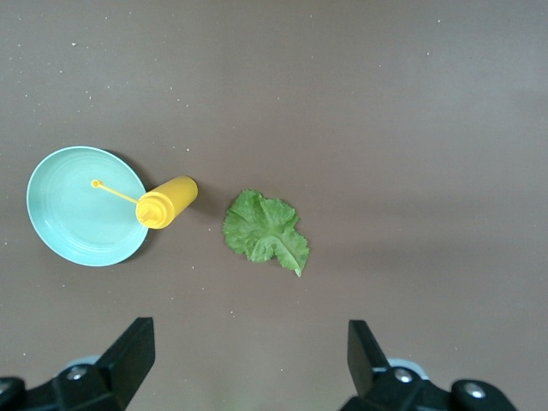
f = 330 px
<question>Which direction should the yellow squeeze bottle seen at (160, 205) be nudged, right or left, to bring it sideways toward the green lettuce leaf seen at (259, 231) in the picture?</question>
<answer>right</answer>
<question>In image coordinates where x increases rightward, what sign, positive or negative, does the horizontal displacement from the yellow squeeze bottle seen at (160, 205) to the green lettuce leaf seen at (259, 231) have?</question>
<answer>positive</answer>
